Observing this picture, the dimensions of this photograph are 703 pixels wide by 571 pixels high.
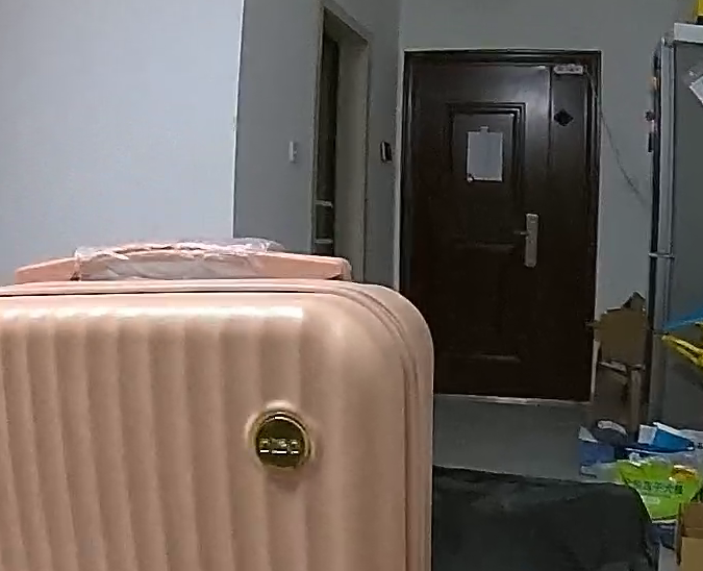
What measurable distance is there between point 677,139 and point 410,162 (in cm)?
221.4

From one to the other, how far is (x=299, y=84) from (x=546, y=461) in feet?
6.487

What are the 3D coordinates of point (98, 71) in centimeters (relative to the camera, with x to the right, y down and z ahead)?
(-95.4, -81.6, 274.3)

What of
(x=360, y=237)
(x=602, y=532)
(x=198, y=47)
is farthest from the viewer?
(x=360, y=237)

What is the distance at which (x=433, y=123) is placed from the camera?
4.644 metres

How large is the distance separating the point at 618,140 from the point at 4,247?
3320 mm

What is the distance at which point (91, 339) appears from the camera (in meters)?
0.347

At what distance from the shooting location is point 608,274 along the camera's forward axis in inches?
173.87

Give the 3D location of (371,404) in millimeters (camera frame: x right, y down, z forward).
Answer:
(8, 49, 323)

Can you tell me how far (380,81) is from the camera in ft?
14.106

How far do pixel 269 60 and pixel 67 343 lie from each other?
2.664m

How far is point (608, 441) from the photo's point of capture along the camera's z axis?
2.908 metres

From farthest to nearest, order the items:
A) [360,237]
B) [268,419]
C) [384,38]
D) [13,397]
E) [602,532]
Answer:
[384,38] → [360,237] → [602,532] → [13,397] → [268,419]

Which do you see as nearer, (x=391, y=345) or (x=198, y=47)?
(x=391, y=345)

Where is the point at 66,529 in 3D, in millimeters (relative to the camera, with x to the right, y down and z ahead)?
(-146, 115, 359)

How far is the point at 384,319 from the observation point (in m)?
0.358

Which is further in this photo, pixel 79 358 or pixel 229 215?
pixel 229 215

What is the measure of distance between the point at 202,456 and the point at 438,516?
0.881 meters

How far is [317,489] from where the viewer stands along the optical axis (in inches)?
12.74

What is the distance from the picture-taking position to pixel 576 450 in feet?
11.556

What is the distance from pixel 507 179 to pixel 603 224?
2.042 feet

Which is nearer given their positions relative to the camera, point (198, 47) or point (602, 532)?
point (602, 532)

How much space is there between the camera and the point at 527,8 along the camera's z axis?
4411 mm
